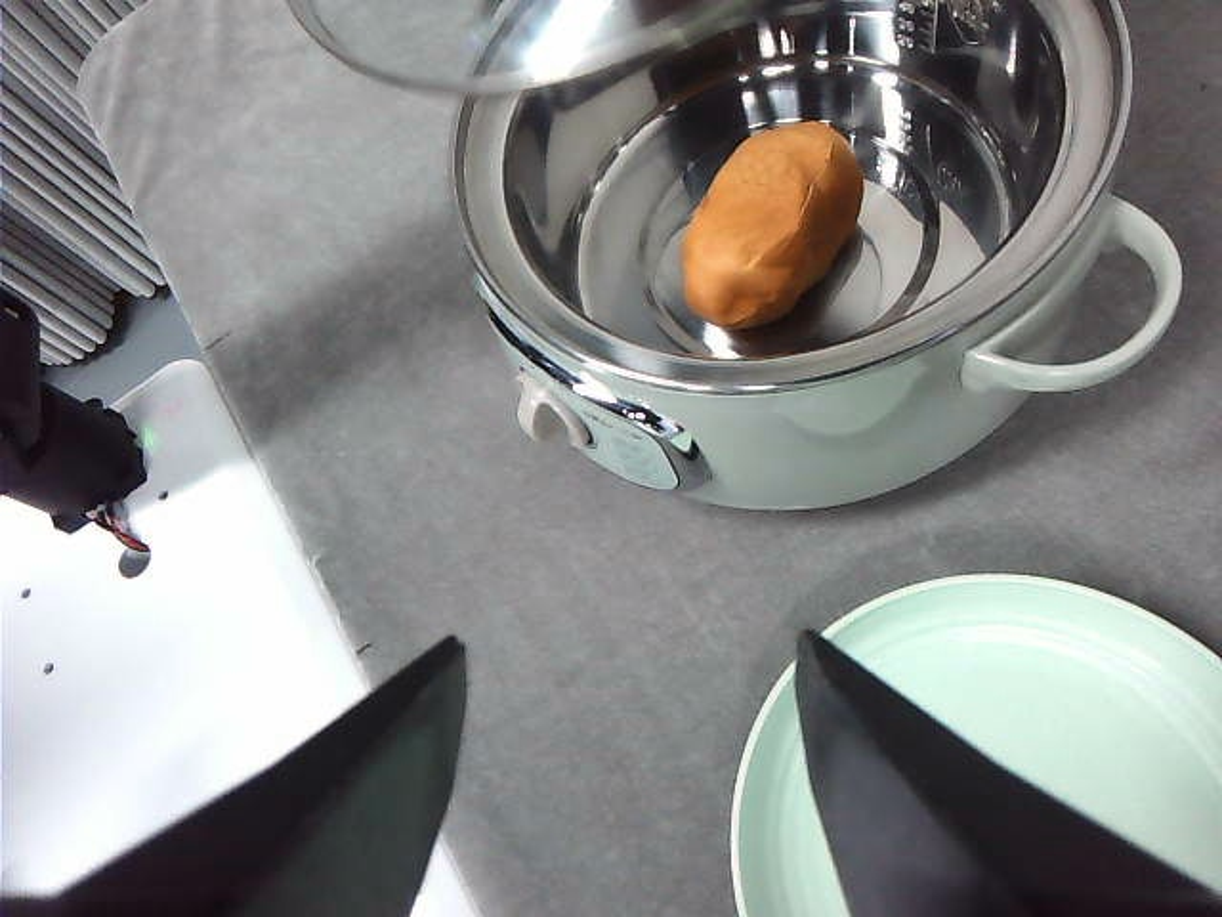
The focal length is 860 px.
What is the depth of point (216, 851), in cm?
7.2
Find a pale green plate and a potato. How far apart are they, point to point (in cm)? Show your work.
Pale green plate: at (1062, 679), depth: about 33.4 cm
Potato: at (774, 220), depth: about 32.9 cm
Difference in the image plane: about 20.8 cm
Depth difference = 33.4 - 32.9 = 0.5 cm
Straight-line distance = sqrt(difference in the image plane^2 + depth difference^2) = sqrt(20.8^2 + 0.5^2) = 20.8 cm
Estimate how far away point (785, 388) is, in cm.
27.0
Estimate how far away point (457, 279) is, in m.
0.487
